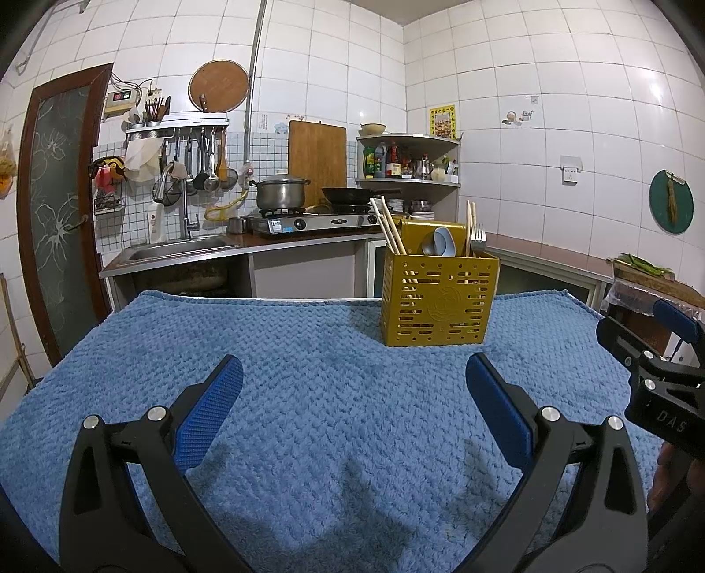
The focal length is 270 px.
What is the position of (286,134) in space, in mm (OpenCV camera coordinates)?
(-412, -913, 1492)

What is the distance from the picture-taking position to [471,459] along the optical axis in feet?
0.593

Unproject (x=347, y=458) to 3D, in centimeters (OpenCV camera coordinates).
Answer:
(-0.4, 14.6, 19.1)

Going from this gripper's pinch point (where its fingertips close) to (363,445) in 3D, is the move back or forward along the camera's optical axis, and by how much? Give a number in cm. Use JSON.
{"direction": "forward", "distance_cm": 7.4}

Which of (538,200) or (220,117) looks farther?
(538,200)

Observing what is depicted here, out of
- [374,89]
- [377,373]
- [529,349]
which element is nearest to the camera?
[377,373]

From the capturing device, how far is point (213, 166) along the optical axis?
1.220m

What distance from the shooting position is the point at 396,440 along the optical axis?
21.1 centimetres

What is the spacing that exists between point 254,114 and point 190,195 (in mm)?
617

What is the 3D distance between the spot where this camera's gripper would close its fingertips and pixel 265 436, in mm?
150

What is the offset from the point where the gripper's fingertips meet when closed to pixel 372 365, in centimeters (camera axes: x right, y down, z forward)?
(2.5, 6.8, 19.3)

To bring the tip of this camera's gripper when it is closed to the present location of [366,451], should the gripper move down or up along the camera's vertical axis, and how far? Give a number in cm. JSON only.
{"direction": "down", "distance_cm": 10.9}

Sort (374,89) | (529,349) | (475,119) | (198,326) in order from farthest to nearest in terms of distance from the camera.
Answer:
(374,89)
(475,119)
(198,326)
(529,349)

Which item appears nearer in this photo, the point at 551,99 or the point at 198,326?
the point at 198,326

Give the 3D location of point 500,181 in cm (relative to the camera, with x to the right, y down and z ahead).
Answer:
(97.8, -65.6, 152.6)

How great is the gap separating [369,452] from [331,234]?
1.118m

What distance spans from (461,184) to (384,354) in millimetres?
1789

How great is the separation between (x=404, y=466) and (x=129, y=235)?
160.2 centimetres

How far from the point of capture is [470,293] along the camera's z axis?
348mm

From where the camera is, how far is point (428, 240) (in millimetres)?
394

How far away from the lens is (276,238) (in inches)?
44.52

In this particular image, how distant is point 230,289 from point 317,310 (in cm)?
80.6

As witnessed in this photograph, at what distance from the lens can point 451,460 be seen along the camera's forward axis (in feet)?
0.599

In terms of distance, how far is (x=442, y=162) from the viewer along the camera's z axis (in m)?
1.726

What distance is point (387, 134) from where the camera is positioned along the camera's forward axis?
64.86 inches

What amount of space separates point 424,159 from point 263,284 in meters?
1.344
